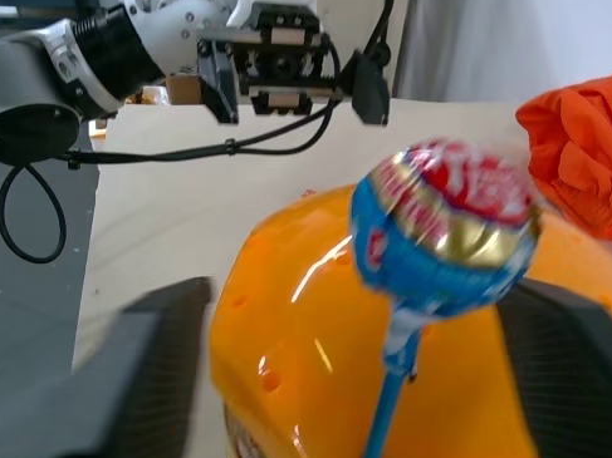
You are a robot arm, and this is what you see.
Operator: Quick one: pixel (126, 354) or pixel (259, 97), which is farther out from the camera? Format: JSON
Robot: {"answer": "pixel (259, 97)"}
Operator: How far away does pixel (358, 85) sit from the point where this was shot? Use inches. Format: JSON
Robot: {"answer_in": 11.6}
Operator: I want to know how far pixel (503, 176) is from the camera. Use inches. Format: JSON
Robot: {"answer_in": 2.8}
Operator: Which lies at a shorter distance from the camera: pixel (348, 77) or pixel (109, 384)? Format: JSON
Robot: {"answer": "pixel (109, 384)"}
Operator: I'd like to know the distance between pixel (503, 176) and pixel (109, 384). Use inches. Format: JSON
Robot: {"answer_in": 2.4}
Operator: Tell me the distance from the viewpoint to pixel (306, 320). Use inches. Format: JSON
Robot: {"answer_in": 5.2}
